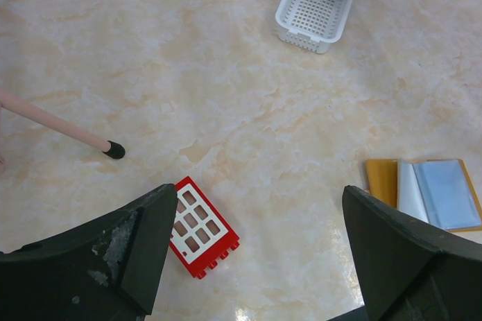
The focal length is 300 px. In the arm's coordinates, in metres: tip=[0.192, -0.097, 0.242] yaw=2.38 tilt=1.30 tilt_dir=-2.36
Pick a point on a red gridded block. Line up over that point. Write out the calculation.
Red gridded block: pixel (202, 227)
Going straight down, the gripper lands at: (237, 249)
Gap right in the picture ~ -0.041 m
Gap up in the picture ~ 0.019 m
Picture right, in the arm's axes = (cos(yaw), sin(yaw)) = (cos(2.38), sin(2.38)) = (-0.724, 0.690)
Picture up, in the arm's axes = (-sin(yaw), cos(yaw)) = (-0.690, -0.724)
Move = gap right * picture right + gap up * picture up = -0.041 * (-0.724, 0.690) + 0.019 * (-0.690, -0.724) = (0.017, -0.042) m
Goal = tip + move = (0.192, -0.097) + (0.017, -0.042) = (0.209, -0.139) m
Distance to move = sqrt(0.017**2 + (-0.042)**2) = 0.045 m
Lined up before moving (within 0.02 m)? 0.045 >= 0.02, so no
